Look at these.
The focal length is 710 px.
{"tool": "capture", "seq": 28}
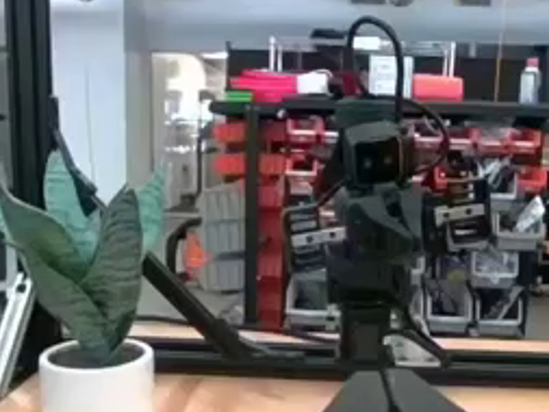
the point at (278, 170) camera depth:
9 feet
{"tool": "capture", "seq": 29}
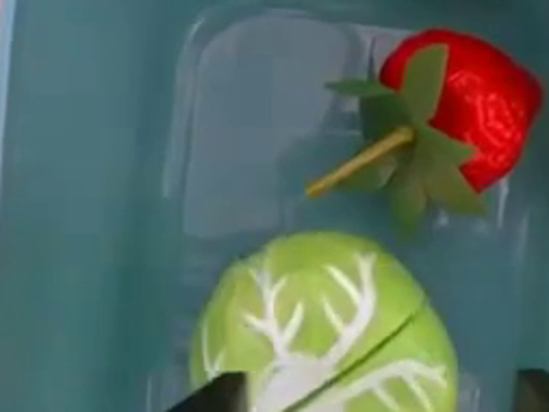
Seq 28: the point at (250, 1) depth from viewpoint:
17 feet
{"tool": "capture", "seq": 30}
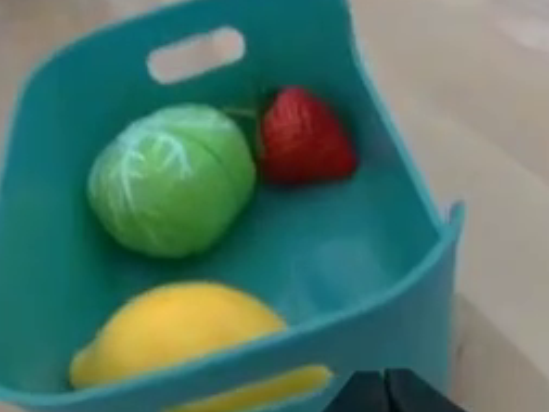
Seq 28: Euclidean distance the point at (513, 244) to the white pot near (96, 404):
7 feet
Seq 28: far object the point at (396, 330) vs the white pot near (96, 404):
The point at (396, 330)
